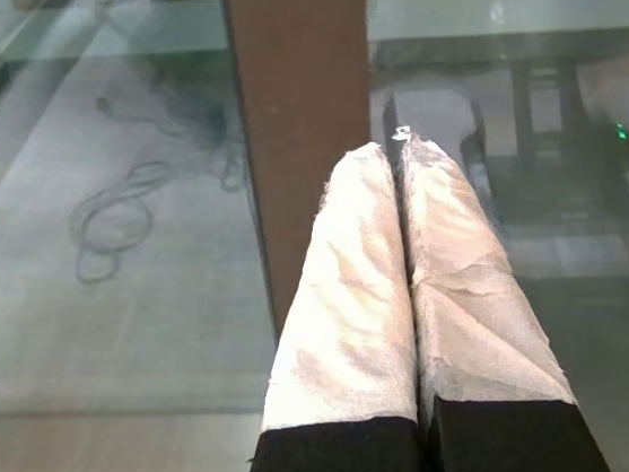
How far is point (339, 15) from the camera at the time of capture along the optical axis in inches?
15.72

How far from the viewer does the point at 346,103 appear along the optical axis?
437 millimetres

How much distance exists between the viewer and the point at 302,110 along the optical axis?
44.0 cm

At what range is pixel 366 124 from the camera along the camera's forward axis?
44.7cm

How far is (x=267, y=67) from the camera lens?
42.0 cm
